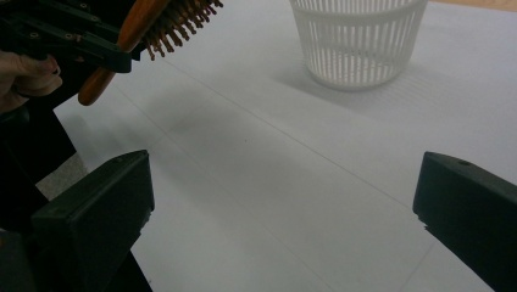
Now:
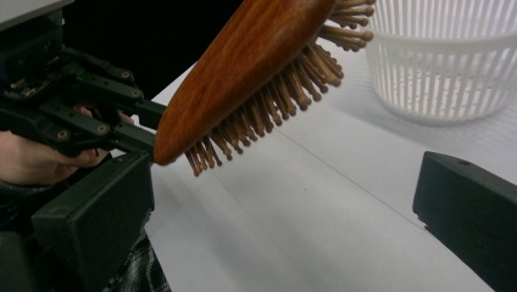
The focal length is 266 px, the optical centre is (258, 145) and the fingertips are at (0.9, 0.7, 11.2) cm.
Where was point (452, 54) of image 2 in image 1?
[361, 25]
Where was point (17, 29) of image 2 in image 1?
out of view
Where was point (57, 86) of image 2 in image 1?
[22, 5]
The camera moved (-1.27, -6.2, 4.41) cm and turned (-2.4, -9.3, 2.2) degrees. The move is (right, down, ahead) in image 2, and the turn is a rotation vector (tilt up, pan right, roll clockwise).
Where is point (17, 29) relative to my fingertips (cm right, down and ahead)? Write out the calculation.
In image 1: out of view, so can't triangulate
Depth by eye ≈ 16.6 cm
Right of the camera = (x − centre x) × depth ÷ focal length = (17 − 258) × 16.6 ÷ 266 = -15.0 cm
Down from the camera = (y − centre y) × depth ÷ focal length = (29 − 145) × 16.6 ÷ 266 = -7.2 cm
Offset = (right, down, depth) − fingertips = (-15.0, -7.2, 16.6) − (0.9, 0.7, 11.2) = (-15.9, -7.9, 5.4) cm
Between the fingers? no
